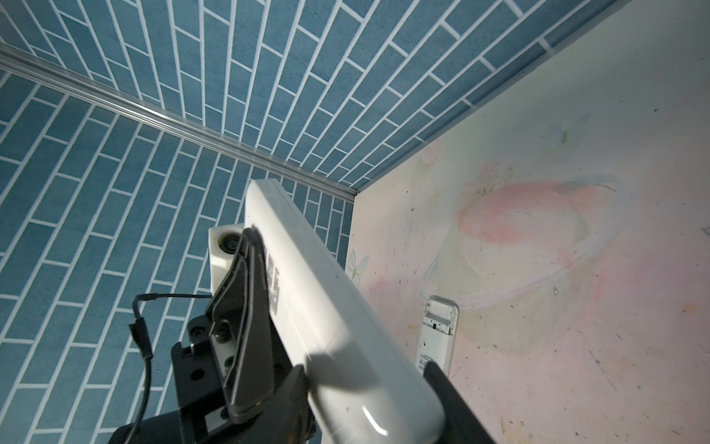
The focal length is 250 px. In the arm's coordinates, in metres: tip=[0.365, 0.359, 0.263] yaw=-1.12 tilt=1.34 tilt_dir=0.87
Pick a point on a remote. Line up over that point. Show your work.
Remote: at (307, 276)
Going straight down, the gripper lands at: (358, 375)
Gap right in the picture ≈ 0.008 m (measured parallel to the ground, though from here the point appears left of the landing spot)
Gap up in the picture ≈ 0.028 m
Picture right, in the arm's axes = (cos(yaw), sin(yaw)) = (cos(-1.12), sin(-1.12)) = (0.436, -0.900)
Picture up, in the arm's axes = (-sin(yaw), cos(yaw)) = (0.900, 0.436)
Move = gap right · picture right + gap up · picture up = 0.008 · (0.436, -0.900) + 0.028 · (0.900, 0.436) = (0.029, 0.005) m
Target = tip + move = (0.365, 0.359) + (0.029, 0.005) = (0.394, 0.364) m
Distance to move = √(0.029² + 0.005²) = 0.029 m
Lined up before moving (within 0.02 m)? 0.029 ≥ 0.02, so no
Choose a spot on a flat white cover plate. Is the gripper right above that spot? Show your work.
Flat white cover plate: at (437, 330)
Going straight down, the gripper lands at: (358, 375)
Gap right in the picture ≈ -0.164 m (measured parallel to the ground, though from here the point appears right of the landing spot)
Gap up in the picture ≈ 0.090 m
Picture right, in the arm's axes = (cos(yaw), sin(yaw)) = (cos(-1.12), sin(-1.12)) = (0.436, -0.900)
Picture up, in the arm's axes = (-sin(yaw), cos(yaw)) = (0.900, 0.436)
Move = gap right · picture right + gap up · picture up = -0.164 · (0.436, -0.900) + 0.090 · (0.900, 0.436) = (0.009, 0.187) m
Target = tip + move = (0.365, 0.359) + (0.009, 0.187) = (0.374, 0.546) m
Distance to move = √(0.009² + 0.187²) = 0.187 m
Lined up (within 0.02 m)? 0.187 ≥ 0.02, so no
